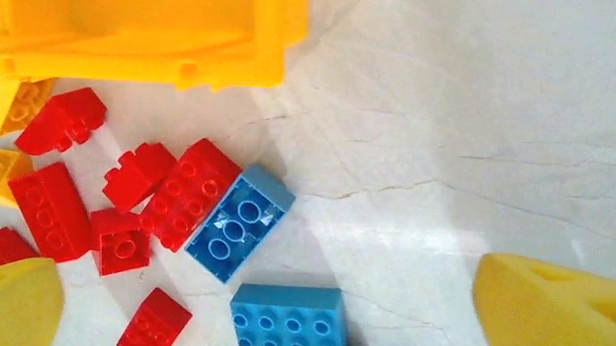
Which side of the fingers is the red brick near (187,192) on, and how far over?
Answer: Left: 42 mm.
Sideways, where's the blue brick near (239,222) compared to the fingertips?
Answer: Left: 13 mm.
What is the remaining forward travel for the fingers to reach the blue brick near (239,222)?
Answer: ~116 mm.
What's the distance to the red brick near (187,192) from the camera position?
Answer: ~243 mm.
